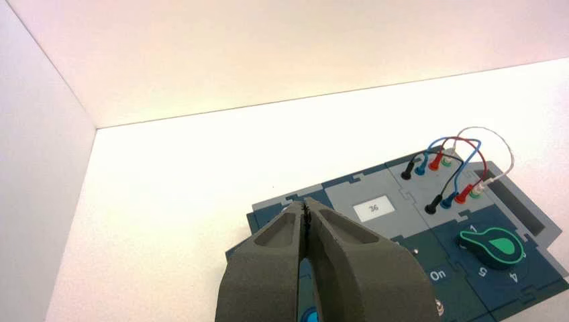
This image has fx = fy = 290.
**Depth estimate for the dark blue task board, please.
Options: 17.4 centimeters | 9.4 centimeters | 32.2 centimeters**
32.2 centimeters

